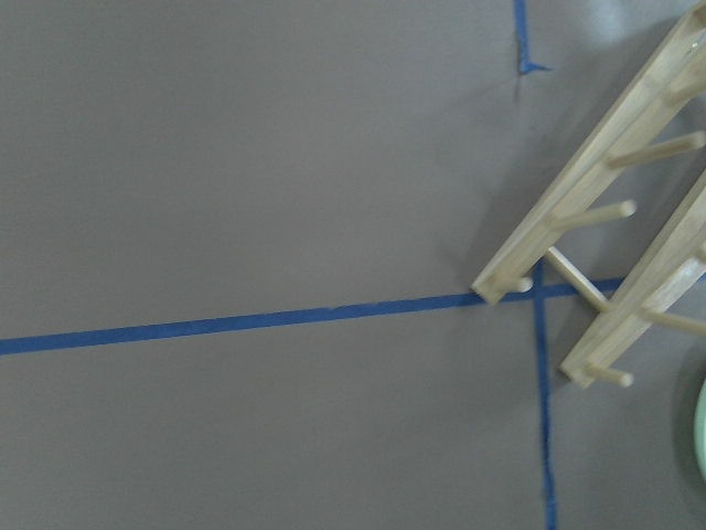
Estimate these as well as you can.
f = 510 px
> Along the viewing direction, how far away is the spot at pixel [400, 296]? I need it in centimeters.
Approximately 38.8 cm
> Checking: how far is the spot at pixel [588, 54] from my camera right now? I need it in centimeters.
Approximately 41.8 cm
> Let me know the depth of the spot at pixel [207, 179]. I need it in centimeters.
Approximately 36.3 cm
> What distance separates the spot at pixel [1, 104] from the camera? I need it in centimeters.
Approximately 33.8 cm
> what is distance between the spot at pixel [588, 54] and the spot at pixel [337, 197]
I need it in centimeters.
Approximately 24.0 cm
